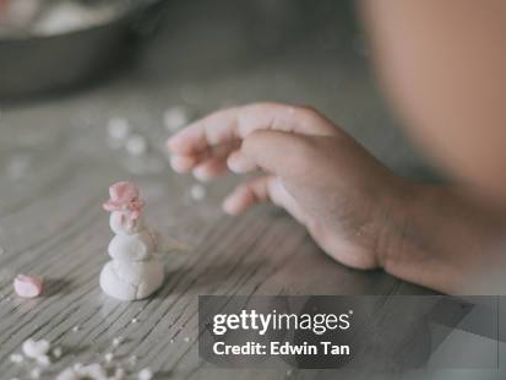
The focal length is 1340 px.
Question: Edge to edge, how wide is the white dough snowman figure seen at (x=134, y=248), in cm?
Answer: 2.8 centimetres

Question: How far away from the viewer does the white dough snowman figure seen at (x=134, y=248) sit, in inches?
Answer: 18.5 inches

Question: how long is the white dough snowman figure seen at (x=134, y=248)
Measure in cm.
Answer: 4.1 centimetres

